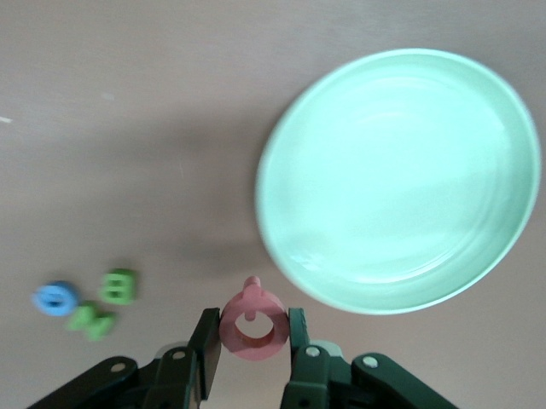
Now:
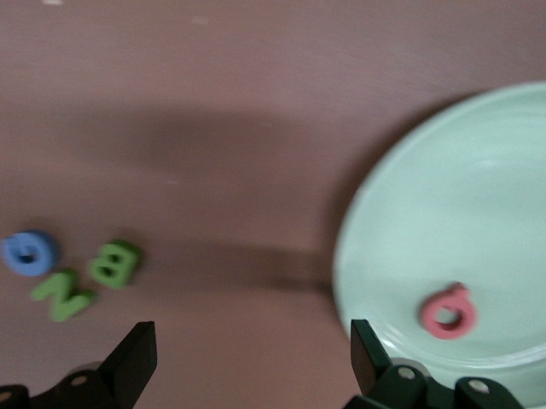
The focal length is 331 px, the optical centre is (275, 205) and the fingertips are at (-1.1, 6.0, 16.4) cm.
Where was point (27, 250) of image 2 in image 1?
[52, 297]
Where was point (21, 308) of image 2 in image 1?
[64, 340]
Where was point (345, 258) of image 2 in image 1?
[274, 232]
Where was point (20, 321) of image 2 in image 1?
[68, 350]
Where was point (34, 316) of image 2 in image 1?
[77, 343]
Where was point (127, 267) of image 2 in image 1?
[128, 286]
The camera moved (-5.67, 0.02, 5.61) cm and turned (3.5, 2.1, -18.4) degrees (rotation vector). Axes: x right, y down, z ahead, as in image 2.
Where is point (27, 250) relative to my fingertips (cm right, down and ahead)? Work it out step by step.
Same point in image 1: (52, 297)
Lens distortion: small
Corrected for the turn = (52, 297) rotated by (-3.5, -2.1, 18.4) degrees = (9, 241)
Parallax in x = 9 − 27 = -18 px
Pixels from centre = 9 − 275 = -266 px
Depth = (focal length × move right − pixels from centre × move ahead) / parallax = (331 × (-5.67) − (-266) × 5.61) / (-18) = (-1876.77 − (-1492.26)) / (-18) = -384.51 / (-18) = 21.4 cm
Right of the camera ≈ -16.3 cm
Down from the camera ≈ 3.0 cm
From the fingertips = (right, down, depth) − fingertips = (-16.3, 3.0, 21.4) − (-1.1, 6.0, 16.4) = (-15.2, -3.0, 5.0) cm
Between the fingers? no
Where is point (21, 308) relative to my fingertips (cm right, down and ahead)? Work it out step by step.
Same point in image 1: (64, 340)
Lens distortion: small
Corrected for the turn = (64, 340) rotated by (-3.5, -2.1, 18.4) degrees = (5, 288)
Parallax in y = 288 − 308 = -20 px
Pixels from centre = 288 − 205 = 83 px
Depth = (focal length × move down − pixels from centre × move ahead) / parallax = (331 × 0.02 − 83 × 5.61) / (-20) = (6.62 − 465.63) / (-20) = -459.01 / (-20) = 23.0 cm
Right of the camera = (x − centre x) × depth / focal length = (21 − 275) × 23.0 / 331 = -17.6 cm
Down from the camera = (y − centre y) × depth / focal length = (308 − 205) × 23.0 / 331 = 7.2 cm
From the fingertips = (right, down, depth) − fingertips = (-17.6, 7.2, 23.0) − (-1.1, 6.0, 16.4) = (-16.5, 1.2, 6.6) cm
Between the fingers? no
